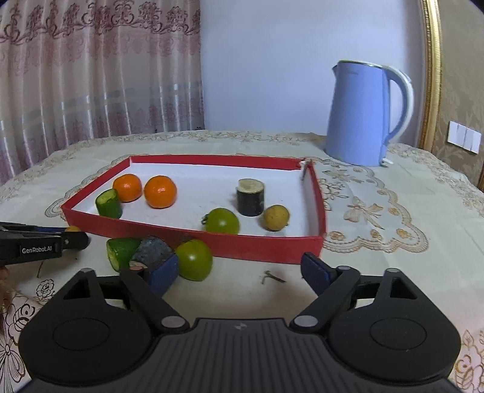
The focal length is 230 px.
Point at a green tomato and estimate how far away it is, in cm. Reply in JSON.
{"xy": [193, 260], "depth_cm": 17.9}
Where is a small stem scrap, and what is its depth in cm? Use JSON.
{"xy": [270, 276], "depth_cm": 19.4}
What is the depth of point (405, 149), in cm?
59.3
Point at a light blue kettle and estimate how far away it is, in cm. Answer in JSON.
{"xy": [363, 113], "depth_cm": 40.2}
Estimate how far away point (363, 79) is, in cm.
36.8
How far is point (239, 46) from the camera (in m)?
1.057
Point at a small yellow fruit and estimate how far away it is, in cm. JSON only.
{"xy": [275, 217], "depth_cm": 23.9}
